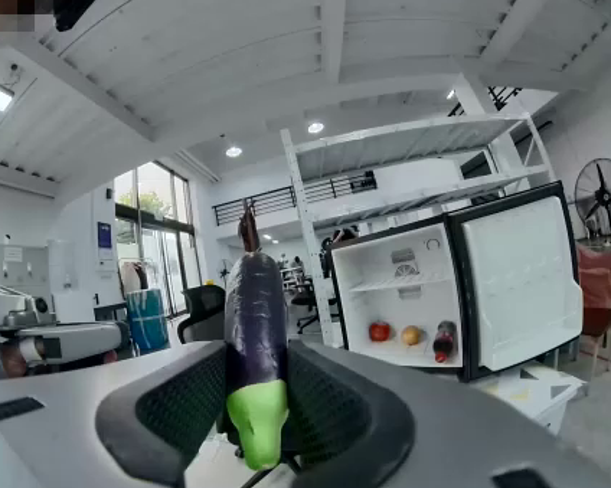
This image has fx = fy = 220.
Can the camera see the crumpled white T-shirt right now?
no
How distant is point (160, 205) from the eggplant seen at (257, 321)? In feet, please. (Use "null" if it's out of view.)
19.2 ft
